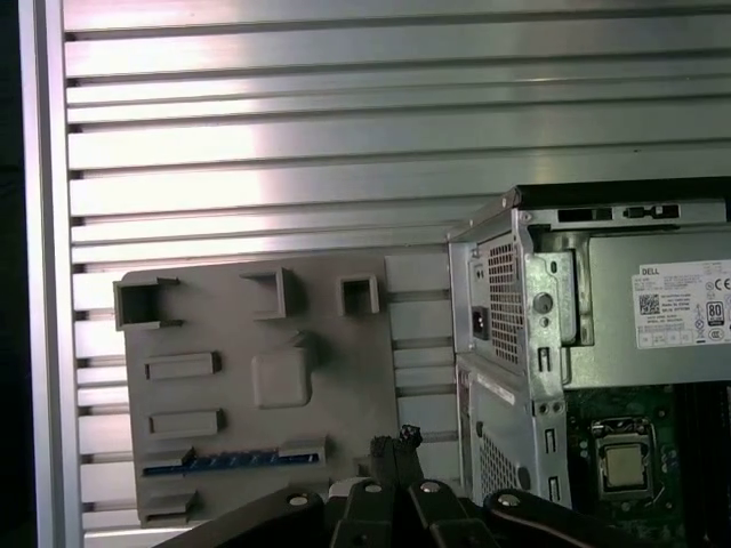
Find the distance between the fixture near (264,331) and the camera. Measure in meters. Around 0.370 m.
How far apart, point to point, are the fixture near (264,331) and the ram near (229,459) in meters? Around 0.104 m.
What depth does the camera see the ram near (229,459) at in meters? Around 0.355 m.
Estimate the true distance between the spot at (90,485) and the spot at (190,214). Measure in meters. Around 0.241 m.
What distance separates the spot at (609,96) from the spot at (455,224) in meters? Around 0.178 m.
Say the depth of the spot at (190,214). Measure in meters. Around 0.380 m.
